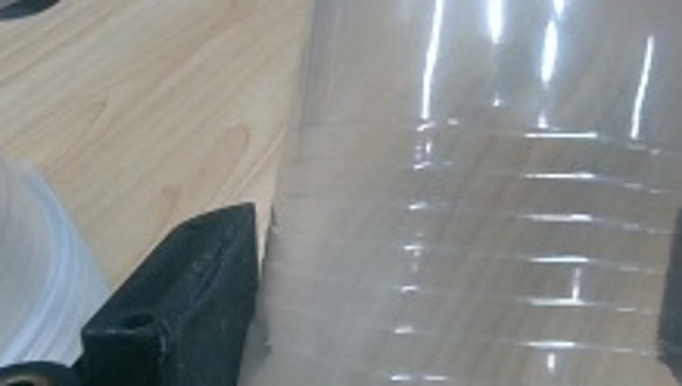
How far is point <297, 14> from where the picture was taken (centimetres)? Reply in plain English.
Along the camera's viewing axis, point <297, 14> is 34.8 centimetres out.
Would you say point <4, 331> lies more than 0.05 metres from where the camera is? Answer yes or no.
yes
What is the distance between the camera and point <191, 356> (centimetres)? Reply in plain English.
Looking through the camera, point <191, 356> is about 7.7 centimetres away.
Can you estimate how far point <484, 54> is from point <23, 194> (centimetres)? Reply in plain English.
Between point <23, 194> and point <484, 54>, the distance is 9.3 centimetres.
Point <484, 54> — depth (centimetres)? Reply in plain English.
Measured from the camera, point <484, 54> is 8.4 centimetres away.
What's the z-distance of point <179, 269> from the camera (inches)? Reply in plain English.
The camera sees point <179, 269> at a depth of 3.3 inches.
